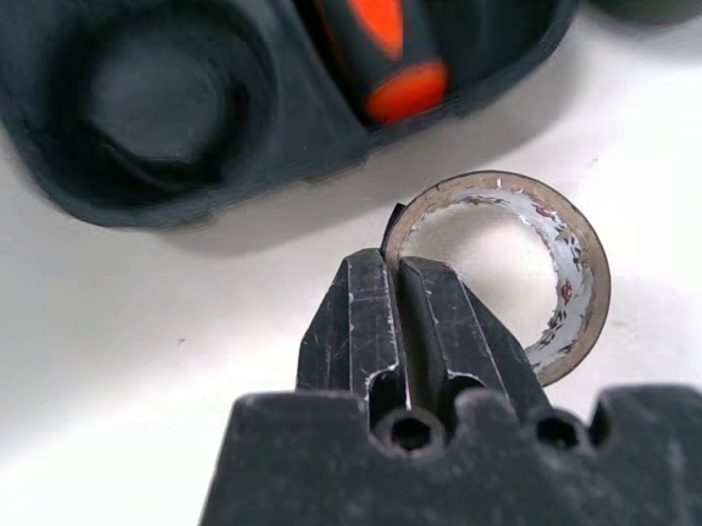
Query: Can you tell how far the spot at (592, 321) is from the camera? Report lengths in millimetres. A rough figure will do.
Result: Roughly 95 mm.
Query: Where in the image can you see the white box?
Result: Can't see any white box.
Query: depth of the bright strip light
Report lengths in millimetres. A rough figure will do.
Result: No bright strip light in view.
Query: How far back from the lens is the small tape roll? Report lengths in millimetres. A rough figure will do.
Result: Roughly 106 mm.
